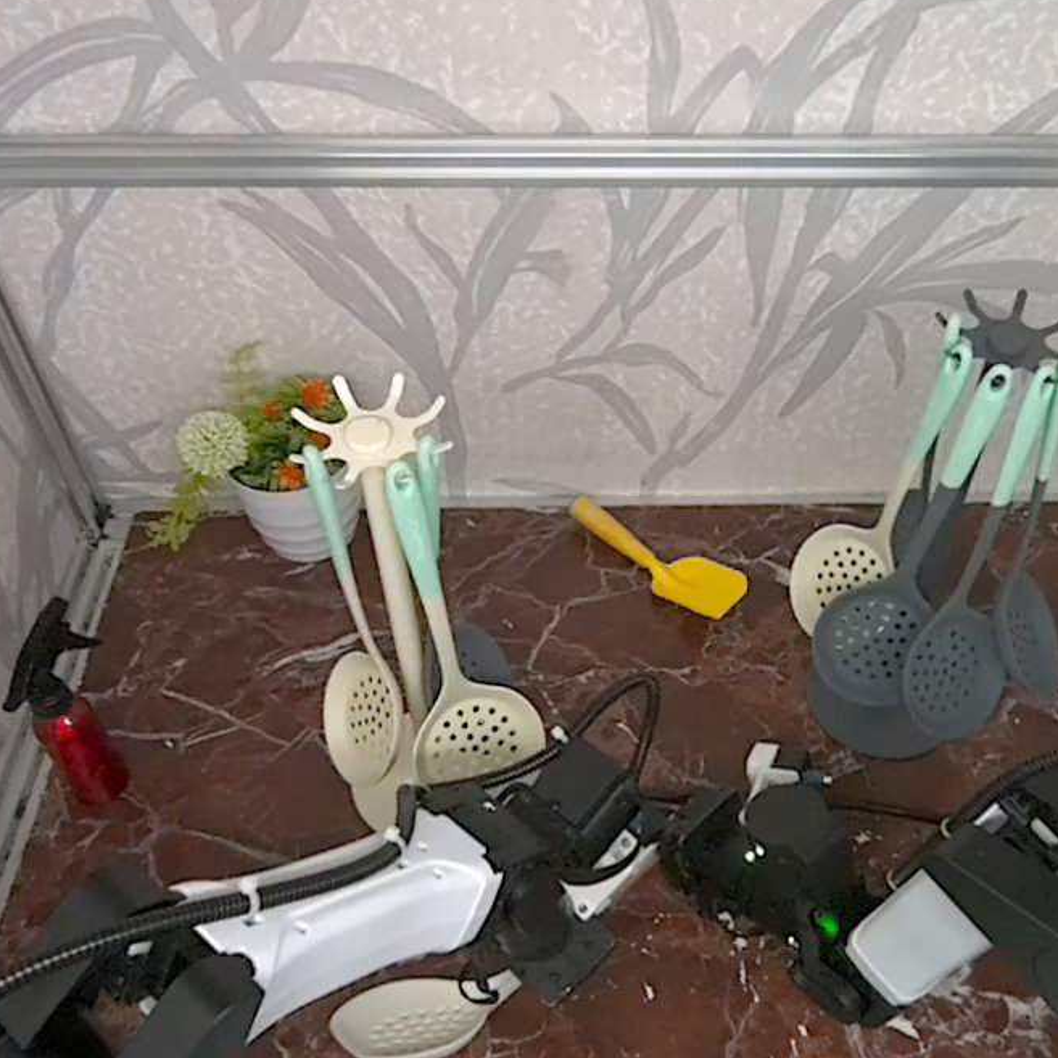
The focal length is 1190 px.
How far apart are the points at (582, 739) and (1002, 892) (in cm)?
27.5
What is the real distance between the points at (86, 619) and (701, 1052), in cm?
72.1
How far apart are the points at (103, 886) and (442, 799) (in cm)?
20.4
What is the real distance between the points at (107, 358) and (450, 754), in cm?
55.4
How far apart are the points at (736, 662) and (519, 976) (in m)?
0.408
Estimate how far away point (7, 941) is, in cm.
93.0
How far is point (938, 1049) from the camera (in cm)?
87.9
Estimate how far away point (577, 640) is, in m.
1.131
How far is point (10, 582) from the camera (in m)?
1.129
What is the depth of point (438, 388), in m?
1.160
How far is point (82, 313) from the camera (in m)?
1.089
